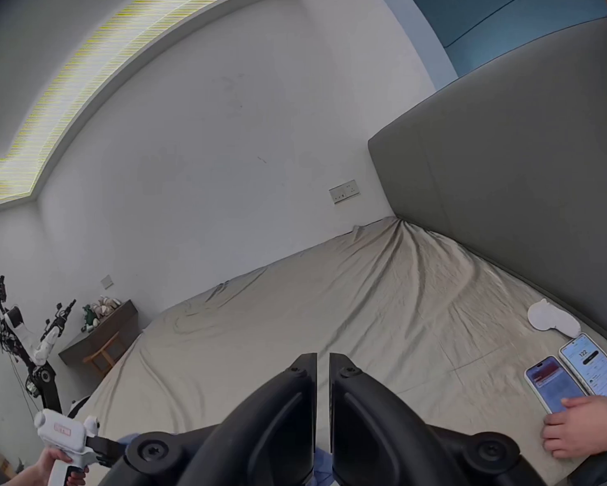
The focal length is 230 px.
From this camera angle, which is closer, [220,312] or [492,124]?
[492,124]

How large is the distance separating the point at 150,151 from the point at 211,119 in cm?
52.6

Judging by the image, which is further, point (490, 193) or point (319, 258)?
point (319, 258)

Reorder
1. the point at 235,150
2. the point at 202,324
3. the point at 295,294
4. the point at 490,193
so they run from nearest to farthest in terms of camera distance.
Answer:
the point at 490,193 → the point at 295,294 → the point at 202,324 → the point at 235,150

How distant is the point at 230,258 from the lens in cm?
159.4

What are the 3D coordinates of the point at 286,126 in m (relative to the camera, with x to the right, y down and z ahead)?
(-0.116, -0.728, 1.362)

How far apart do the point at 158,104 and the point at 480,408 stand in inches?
84.32

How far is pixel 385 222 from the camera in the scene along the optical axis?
1.365 metres

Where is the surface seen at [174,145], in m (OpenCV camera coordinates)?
(-0.897, -0.685, 1.397)

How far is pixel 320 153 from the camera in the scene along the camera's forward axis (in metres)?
1.400

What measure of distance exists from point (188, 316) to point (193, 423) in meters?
0.947

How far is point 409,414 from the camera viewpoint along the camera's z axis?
5.3 cm

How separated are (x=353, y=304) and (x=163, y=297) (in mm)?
1680

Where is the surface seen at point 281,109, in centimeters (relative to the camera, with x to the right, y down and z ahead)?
(-14.7, -84.2, 133.3)

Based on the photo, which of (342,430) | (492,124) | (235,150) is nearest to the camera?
(342,430)

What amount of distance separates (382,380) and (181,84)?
1.948 m

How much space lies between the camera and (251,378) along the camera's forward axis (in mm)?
560

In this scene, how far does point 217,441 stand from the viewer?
4.5cm

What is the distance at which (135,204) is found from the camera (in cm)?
150.3

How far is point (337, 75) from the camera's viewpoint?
125.7cm

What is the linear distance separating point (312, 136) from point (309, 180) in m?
0.277

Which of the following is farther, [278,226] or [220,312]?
[278,226]

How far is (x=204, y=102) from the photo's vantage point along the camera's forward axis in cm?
132.1
